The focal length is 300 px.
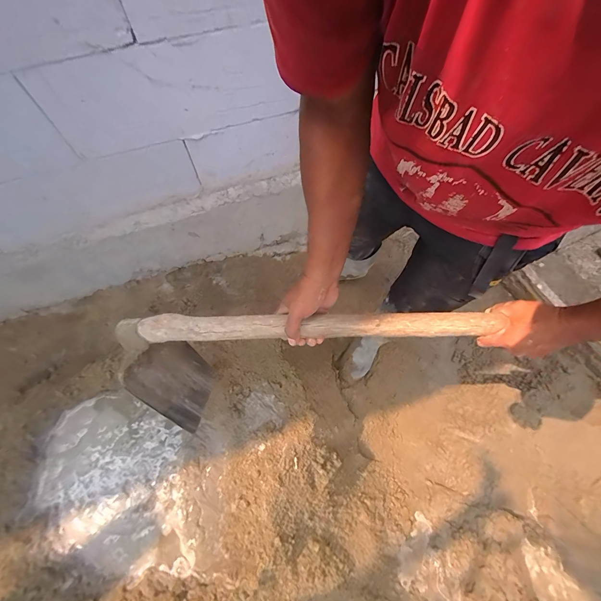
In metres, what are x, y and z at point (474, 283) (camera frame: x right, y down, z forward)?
(0.324, -0.032, 0.556)

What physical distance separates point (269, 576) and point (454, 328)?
2.398 ft

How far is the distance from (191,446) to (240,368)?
9.79 inches

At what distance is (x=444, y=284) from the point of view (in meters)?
0.62

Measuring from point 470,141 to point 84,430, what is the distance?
1.09 metres

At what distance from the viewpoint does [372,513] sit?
94.5 centimetres

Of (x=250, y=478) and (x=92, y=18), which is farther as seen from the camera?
(x=250, y=478)

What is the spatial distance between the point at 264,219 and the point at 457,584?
1327 millimetres

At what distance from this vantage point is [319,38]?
0.866 ft

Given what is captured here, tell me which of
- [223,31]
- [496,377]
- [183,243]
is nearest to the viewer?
[223,31]

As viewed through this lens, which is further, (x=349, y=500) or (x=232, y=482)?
(x=349, y=500)

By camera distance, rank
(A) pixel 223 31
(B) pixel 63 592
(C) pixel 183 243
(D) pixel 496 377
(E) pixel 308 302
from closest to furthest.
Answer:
(E) pixel 308 302 < (A) pixel 223 31 < (B) pixel 63 592 < (C) pixel 183 243 < (D) pixel 496 377

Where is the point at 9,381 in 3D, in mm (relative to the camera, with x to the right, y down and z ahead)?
(-1077, 298, 1104)

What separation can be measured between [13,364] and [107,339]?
0.31 meters

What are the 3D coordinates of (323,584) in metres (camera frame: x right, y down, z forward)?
(0.063, 0.763, 0.800)

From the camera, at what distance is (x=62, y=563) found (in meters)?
0.73

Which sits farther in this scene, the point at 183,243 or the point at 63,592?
the point at 183,243

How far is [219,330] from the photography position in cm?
52.5

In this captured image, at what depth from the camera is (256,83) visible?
725 mm

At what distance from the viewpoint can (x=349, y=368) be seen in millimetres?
1097

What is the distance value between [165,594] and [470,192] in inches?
39.58

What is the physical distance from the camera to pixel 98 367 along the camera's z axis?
86.3cm

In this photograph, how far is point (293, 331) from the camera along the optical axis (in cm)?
48.7
